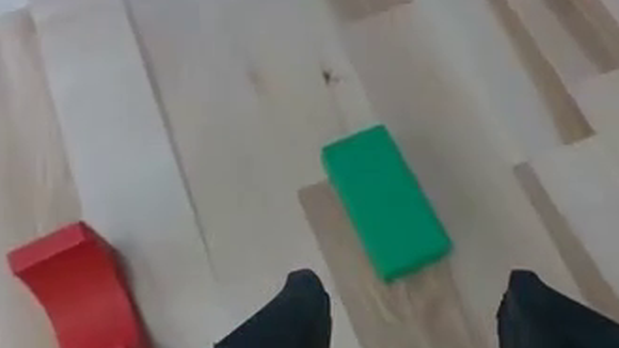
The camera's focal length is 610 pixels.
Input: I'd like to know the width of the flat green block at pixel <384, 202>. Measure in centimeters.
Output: 3
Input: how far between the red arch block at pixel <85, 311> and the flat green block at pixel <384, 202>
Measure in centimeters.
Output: 12
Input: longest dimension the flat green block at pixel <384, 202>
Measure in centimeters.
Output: 6
